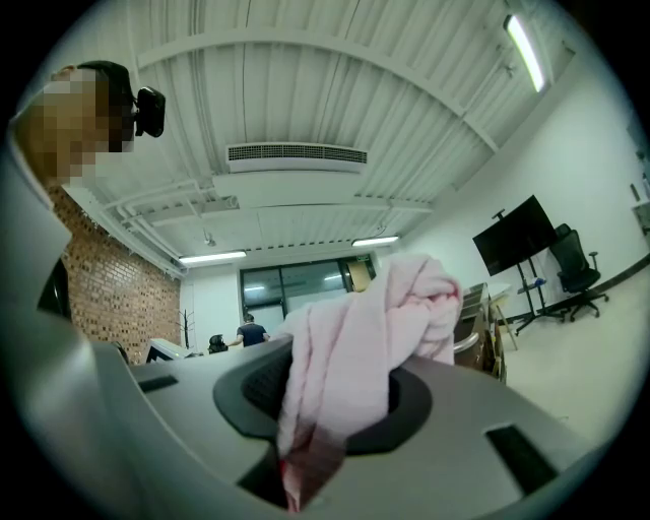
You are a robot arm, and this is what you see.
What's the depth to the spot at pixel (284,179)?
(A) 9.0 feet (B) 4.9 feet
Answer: B
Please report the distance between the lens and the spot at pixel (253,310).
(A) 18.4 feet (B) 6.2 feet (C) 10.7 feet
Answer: C
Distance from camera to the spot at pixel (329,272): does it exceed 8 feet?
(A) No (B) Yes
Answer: B
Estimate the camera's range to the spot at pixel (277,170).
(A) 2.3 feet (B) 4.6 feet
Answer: B
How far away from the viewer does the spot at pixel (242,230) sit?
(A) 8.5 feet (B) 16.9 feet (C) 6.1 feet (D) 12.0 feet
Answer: A
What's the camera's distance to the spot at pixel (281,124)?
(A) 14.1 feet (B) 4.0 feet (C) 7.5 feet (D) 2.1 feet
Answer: B
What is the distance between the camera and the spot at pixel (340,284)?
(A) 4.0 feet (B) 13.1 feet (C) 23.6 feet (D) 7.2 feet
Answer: B
